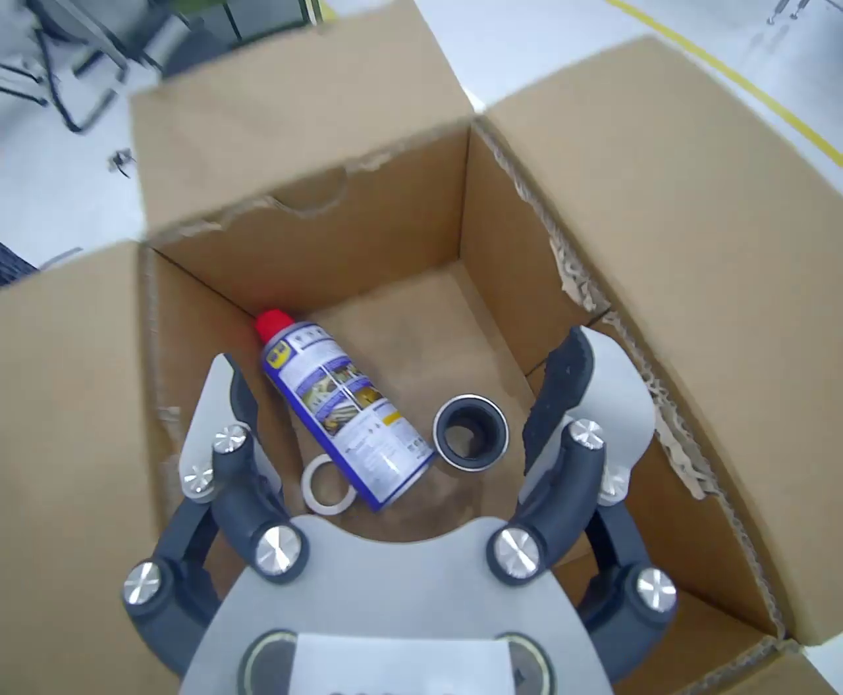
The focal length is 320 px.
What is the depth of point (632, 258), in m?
0.141
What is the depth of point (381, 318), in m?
0.324
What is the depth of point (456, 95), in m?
0.197
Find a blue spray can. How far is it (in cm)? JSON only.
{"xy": [342, 411], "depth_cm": 23.1}
